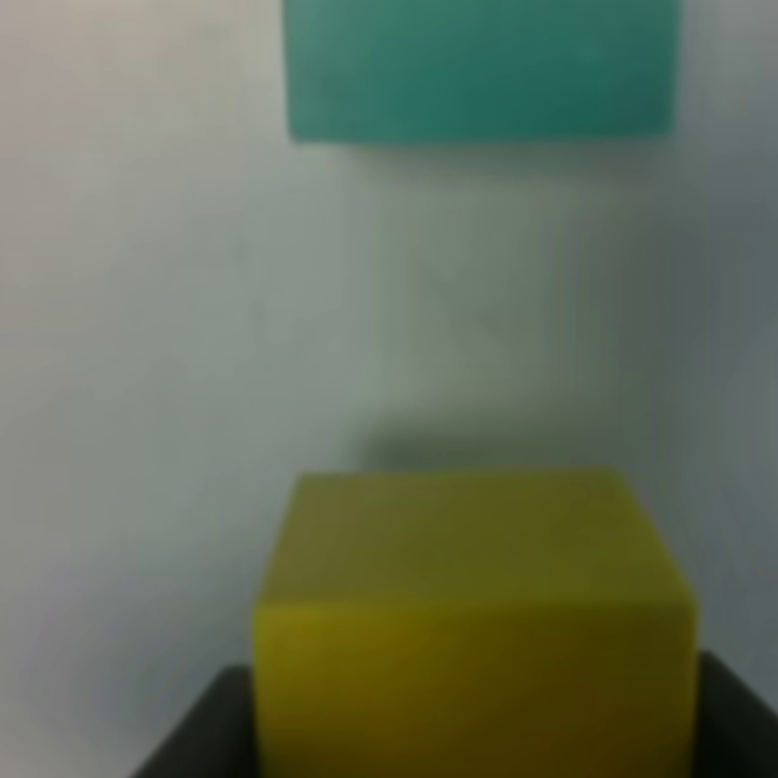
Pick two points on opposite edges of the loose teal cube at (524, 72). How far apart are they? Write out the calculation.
Real span ~ 5.0 cm
Endpoints: (285, 72), (675, 72)
Span in pixels = 675 - 285 = 390 px
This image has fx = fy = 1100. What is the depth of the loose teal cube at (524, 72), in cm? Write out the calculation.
Distance = focal length * real span / span in pixels = 1100 * 5.0 / 390 = 14.1 cm
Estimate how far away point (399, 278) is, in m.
0.155
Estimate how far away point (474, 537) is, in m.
0.121
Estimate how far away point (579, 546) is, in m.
0.119
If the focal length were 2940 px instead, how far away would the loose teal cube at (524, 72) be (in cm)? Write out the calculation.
Distance = focal length * real span / span in pixels = 2940 * 5.0 / 390 = 37.7 cm
